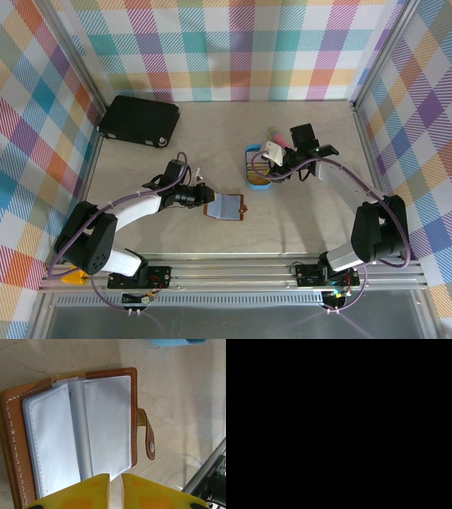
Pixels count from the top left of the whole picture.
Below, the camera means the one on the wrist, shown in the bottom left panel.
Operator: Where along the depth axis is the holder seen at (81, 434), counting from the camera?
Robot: 14.8 centimeters
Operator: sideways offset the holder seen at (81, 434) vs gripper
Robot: 2.5 centimeters left
